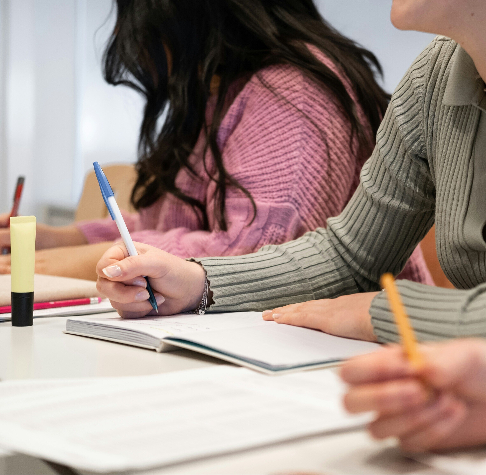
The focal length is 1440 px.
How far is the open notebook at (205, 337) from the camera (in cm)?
131.4
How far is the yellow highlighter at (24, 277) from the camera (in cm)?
141.6
